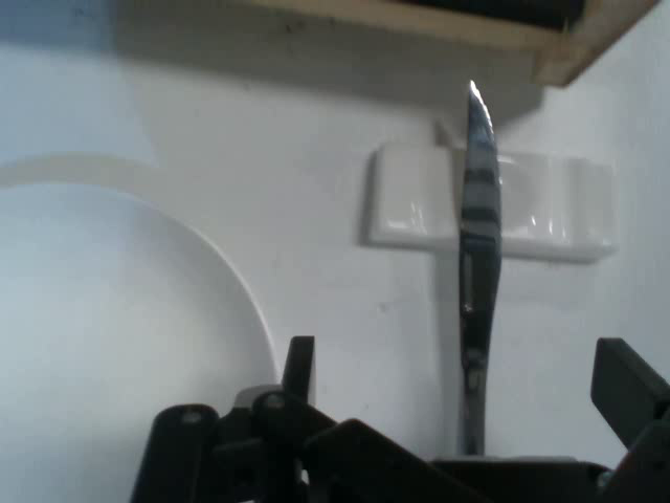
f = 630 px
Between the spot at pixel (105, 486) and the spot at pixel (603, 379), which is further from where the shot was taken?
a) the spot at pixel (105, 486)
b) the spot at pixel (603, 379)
a
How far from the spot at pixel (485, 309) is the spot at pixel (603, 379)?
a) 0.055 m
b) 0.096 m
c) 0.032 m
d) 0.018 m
b
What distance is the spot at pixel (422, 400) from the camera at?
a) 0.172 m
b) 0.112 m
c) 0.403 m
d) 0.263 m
d
